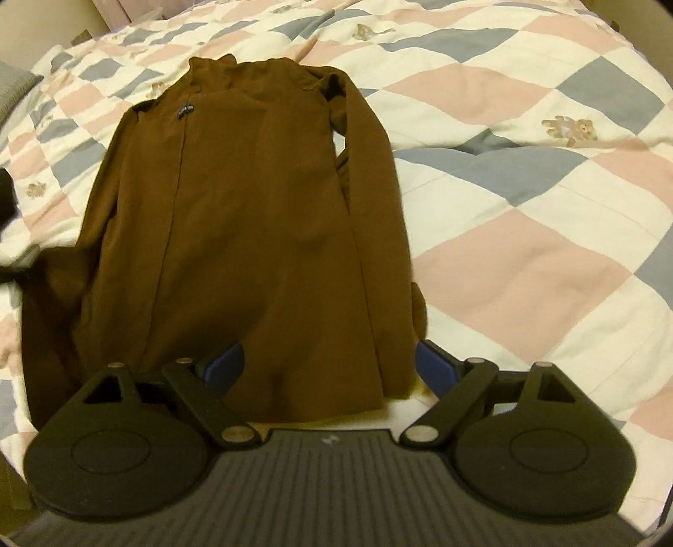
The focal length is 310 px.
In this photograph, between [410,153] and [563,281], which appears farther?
[410,153]

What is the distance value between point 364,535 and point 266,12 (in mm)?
841

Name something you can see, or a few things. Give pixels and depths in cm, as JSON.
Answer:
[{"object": "quilt", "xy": [526, 202], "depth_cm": 23.1}, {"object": "small label", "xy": [184, 110], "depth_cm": 36.7}]

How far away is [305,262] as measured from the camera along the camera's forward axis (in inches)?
9.50

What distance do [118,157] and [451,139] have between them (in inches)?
17.77

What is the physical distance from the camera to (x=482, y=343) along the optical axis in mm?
194

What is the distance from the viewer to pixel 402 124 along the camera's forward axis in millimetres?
293

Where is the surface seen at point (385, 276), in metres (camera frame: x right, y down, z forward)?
(0.035, 0.002, 0.220)

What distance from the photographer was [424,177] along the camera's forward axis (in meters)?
0.26

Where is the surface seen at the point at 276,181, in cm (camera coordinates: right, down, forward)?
(-5.6, -8.6, 28.0)

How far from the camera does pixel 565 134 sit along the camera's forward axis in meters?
0.25

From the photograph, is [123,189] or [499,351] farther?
[123,189]

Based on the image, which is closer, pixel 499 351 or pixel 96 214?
pixel 499 351

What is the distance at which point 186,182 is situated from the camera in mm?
304

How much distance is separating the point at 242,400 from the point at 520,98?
1.373ft

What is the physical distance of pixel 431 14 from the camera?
0.40m

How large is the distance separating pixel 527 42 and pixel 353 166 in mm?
365

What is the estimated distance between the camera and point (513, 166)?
0.822ft
